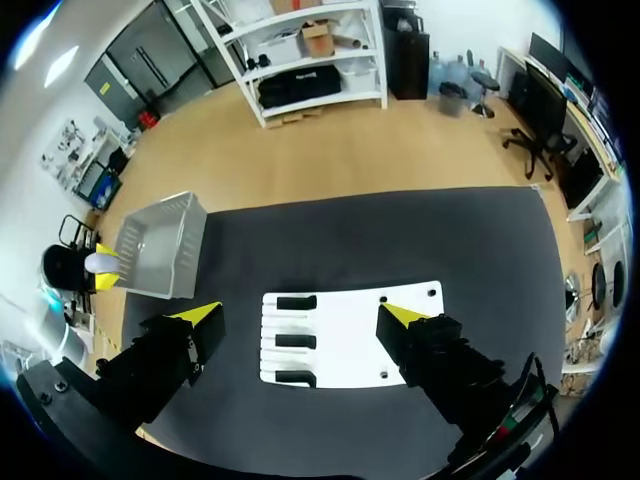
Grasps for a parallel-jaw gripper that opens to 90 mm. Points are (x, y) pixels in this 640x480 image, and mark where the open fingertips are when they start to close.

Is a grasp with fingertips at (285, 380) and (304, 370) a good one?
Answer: No

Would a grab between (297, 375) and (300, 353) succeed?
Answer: No

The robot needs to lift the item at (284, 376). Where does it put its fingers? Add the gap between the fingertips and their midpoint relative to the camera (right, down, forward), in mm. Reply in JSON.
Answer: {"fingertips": [[298, 387], [299, 363]], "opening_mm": 42, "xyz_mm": [-14, 222, 276]}

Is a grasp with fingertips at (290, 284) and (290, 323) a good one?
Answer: Yes

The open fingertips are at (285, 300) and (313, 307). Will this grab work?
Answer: No

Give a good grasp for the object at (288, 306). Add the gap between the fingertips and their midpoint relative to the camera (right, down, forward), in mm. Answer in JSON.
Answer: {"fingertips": [[299, 292], [299, 316]], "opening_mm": 39, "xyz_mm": [-13, 114, 325]}

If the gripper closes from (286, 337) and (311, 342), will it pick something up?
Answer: No

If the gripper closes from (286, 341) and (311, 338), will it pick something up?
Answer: No

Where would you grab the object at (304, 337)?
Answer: [[298, 327], [298, 352]]

